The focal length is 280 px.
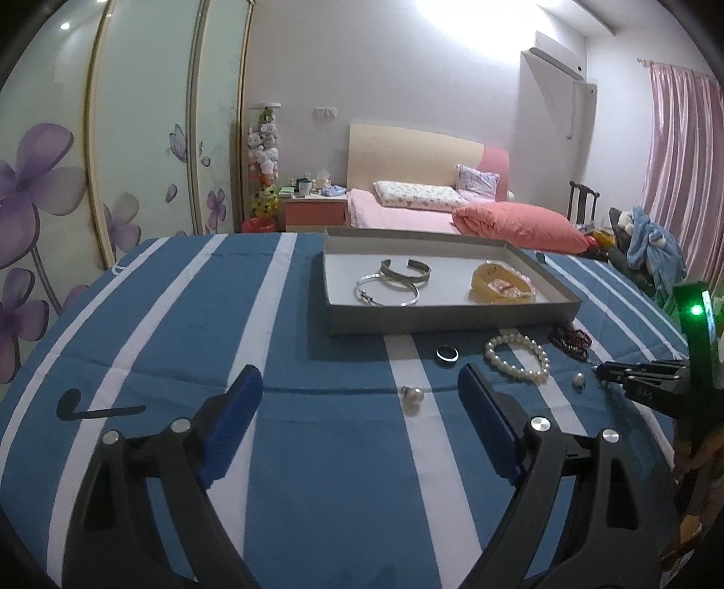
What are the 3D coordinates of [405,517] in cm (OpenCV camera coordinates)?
(2.5, 12.4, 11.8)

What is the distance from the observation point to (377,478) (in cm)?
14.0

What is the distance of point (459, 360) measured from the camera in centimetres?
23.3

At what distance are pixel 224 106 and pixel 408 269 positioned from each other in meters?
1.867

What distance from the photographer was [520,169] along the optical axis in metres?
2.181

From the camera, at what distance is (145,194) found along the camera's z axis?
805 mm

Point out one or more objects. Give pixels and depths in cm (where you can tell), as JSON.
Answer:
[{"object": "grey tray", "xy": [453, 313], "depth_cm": 24.9}, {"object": "white pearl bracelet", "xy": [518, 358]}, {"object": "nightstand", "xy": [315, 209], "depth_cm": 188.9}, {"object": "pink bed", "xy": [407, 213], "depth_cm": 170.3}, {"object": "dark ring", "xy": [447, 354]}, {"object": "single pearl", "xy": [413, 394], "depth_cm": 18.8}]

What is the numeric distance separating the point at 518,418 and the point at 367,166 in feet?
7.274

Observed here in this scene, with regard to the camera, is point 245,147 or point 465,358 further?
point 245,147

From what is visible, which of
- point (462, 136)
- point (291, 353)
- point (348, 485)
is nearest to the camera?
point (348, 485)

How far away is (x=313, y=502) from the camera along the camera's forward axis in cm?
12.3

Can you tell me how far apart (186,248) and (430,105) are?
2.246 meters

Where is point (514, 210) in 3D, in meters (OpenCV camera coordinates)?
(0.812, -0.453, 1.266)

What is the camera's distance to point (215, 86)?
115.8 cm

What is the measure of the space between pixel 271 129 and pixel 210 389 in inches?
80.15

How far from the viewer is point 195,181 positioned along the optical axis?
1198 mm

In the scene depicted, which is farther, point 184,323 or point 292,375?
point 184,323

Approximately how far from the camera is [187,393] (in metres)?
0.173
